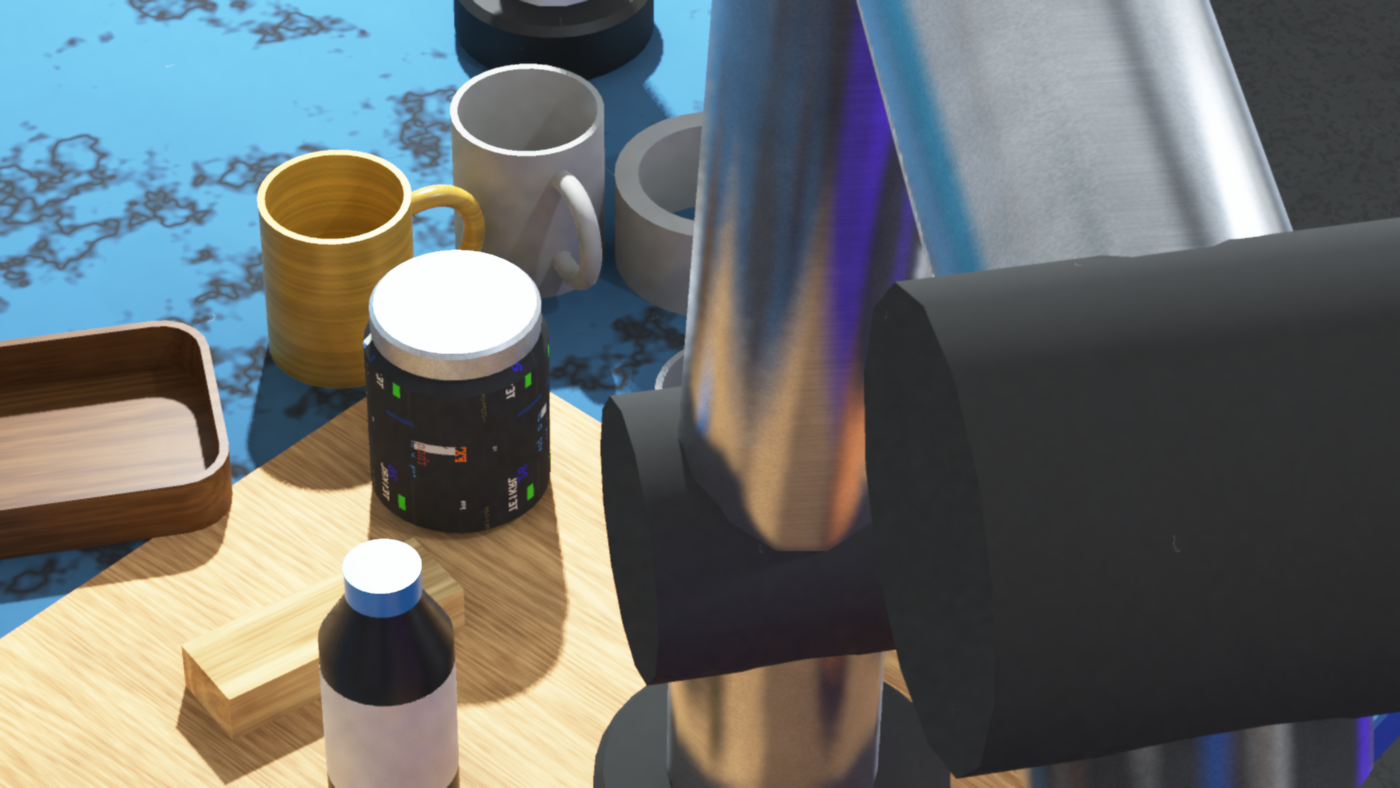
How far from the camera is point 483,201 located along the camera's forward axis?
173.9cm

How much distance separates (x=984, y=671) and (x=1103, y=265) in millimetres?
95

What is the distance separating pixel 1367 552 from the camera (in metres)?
0.777

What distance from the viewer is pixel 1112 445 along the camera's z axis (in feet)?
2.524

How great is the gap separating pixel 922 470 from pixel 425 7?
1.174 m

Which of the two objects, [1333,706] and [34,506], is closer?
[1333,706]

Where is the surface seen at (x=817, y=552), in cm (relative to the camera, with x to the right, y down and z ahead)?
(4.2, 5.7, 135.4)

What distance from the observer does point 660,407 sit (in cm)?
137.2

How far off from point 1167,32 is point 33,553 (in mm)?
865

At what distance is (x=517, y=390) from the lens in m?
1.597

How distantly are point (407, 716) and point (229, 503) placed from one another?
0.725 feet

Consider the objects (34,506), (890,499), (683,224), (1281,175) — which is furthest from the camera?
(1281,175)

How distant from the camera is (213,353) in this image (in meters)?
1.736

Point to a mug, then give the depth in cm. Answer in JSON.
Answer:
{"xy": [338, 255], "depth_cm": 166.8}

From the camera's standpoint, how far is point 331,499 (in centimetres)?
166.0

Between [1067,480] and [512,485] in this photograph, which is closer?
[1067,480]

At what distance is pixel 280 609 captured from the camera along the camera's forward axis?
5.159ft

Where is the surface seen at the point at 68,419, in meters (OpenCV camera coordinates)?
(-0.283, 0.011, 1.693)
